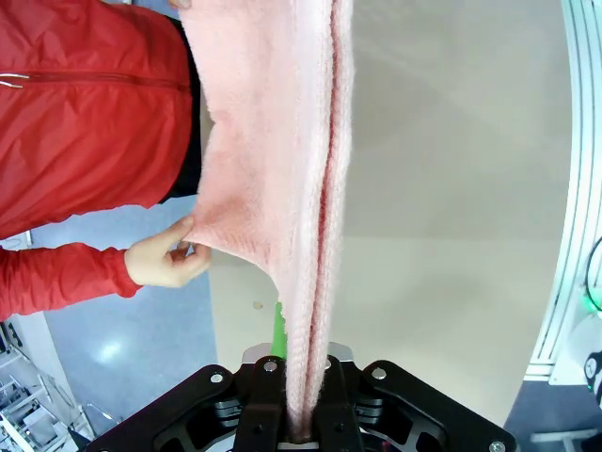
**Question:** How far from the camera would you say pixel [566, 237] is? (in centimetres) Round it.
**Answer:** Its depth is about 52 centimetres.

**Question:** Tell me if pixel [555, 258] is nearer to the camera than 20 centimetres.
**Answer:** no

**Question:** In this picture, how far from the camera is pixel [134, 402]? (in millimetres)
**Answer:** I'd say 2335 millimetres.

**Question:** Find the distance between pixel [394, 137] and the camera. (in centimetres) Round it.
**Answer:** Somewhere near 46 centimetres.

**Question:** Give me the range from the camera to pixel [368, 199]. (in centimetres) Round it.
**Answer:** Maybe 49 centimetres.

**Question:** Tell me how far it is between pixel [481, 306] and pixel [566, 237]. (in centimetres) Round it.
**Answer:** 26 centimetres or so.

